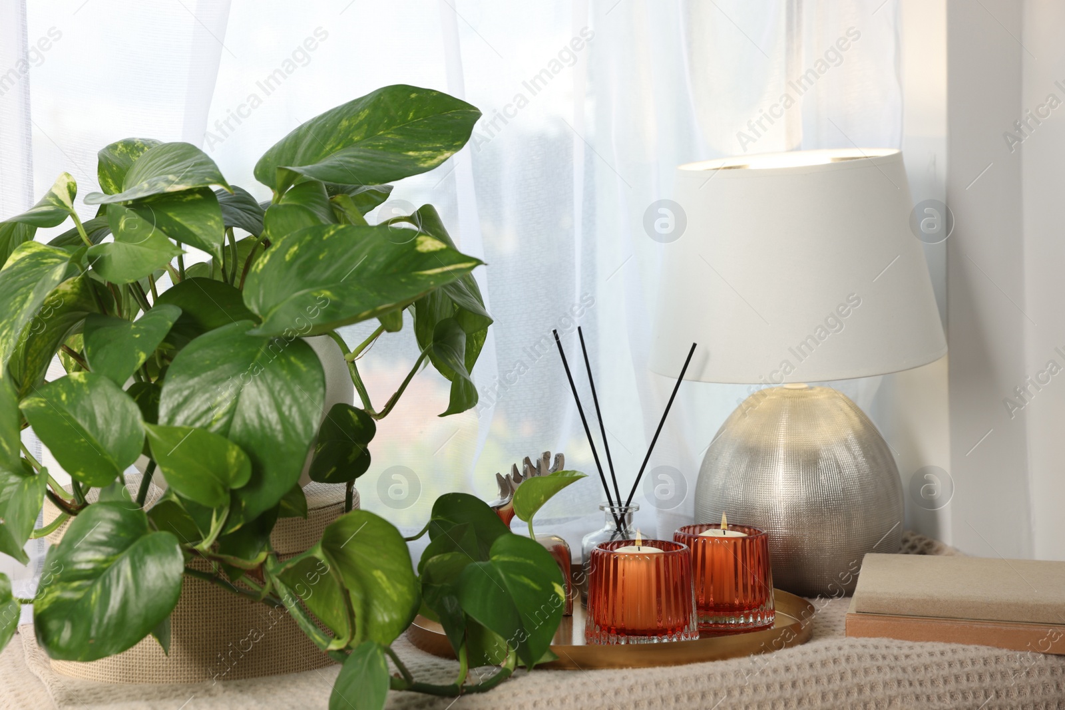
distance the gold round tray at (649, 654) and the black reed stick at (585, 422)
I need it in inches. 8.3 inches
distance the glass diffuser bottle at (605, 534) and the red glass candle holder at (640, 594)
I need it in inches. 5.3 inches
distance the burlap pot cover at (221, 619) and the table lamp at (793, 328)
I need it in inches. 17.9 inches
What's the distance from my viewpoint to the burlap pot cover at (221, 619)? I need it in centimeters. 87.6 centimeters
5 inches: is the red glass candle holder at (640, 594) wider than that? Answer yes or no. no
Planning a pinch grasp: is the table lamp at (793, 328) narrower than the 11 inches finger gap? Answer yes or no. yes
